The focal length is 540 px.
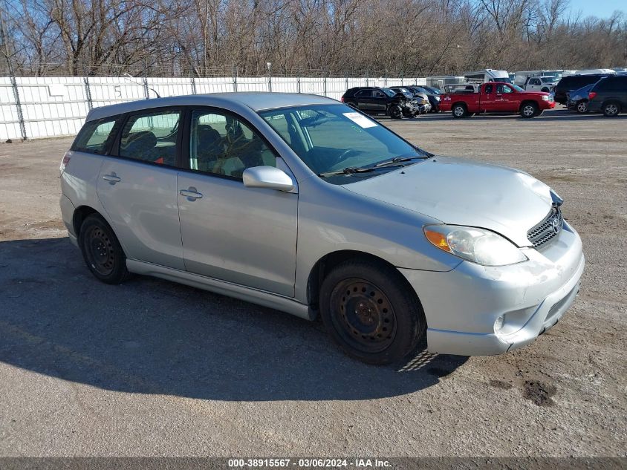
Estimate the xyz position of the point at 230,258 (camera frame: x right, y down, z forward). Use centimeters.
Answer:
(-64, 18, 415)

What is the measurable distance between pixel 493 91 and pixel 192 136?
82.2 ft

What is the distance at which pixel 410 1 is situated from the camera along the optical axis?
6145 centimetres

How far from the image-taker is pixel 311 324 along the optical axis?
4.31m

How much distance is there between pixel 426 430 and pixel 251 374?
1230mm

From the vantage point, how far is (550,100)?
25274 mm

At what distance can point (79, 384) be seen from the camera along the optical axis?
3581 millimetres

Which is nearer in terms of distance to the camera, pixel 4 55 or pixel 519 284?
pixel 519 284

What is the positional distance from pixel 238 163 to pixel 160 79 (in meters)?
23.5

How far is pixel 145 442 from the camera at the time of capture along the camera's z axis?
9.74 feet

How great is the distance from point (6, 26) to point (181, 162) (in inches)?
1355

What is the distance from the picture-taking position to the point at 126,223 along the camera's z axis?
4.87m

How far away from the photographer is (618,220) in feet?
22.7

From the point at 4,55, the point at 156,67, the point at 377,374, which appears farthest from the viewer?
the point at 156,67

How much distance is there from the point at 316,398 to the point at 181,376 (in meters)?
0.96

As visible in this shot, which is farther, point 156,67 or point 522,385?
point 156,67

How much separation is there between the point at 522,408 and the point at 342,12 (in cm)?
5557

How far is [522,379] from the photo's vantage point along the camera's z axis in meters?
3.41

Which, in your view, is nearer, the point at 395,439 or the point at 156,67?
the point at 395,439

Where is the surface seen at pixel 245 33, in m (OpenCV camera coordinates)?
(-5.38, -15.98, 42.40)

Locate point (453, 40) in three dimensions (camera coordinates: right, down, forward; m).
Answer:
(17.02, -23.66, 65.20)

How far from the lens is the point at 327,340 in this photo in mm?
4043

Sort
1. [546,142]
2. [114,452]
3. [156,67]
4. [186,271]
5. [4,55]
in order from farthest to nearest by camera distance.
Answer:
1. [156,67]
2. [4,55]
3. [546,142]
4. [186,271]
5. [114,452]
